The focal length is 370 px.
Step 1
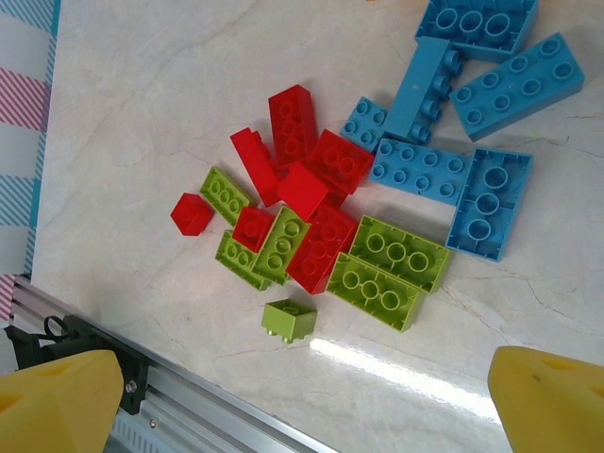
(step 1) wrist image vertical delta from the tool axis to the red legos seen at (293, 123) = 15 mm up
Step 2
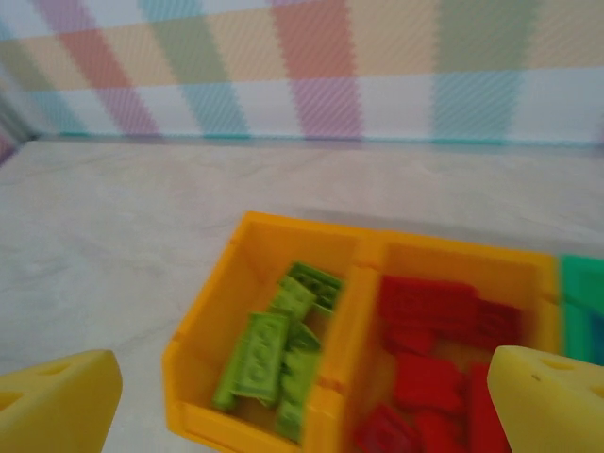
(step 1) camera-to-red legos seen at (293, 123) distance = 305 mm
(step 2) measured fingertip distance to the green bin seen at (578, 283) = 221 mm
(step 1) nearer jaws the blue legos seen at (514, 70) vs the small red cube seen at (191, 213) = The blue legos
